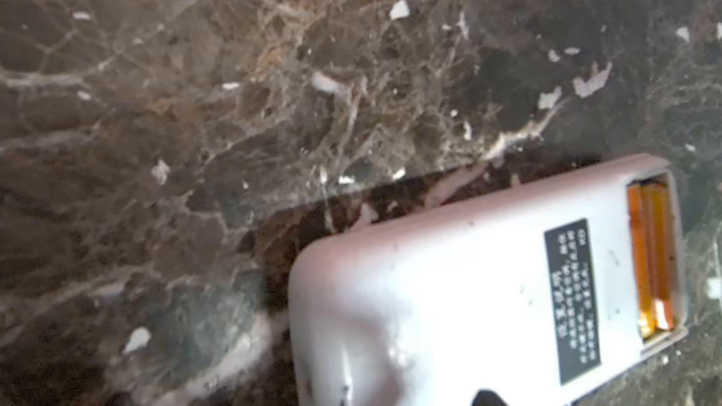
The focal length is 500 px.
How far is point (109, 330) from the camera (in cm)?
9.7
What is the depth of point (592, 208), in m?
0.135
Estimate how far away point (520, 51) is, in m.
0.150
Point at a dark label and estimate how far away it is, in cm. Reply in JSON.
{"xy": [568, 242], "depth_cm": 12.9}
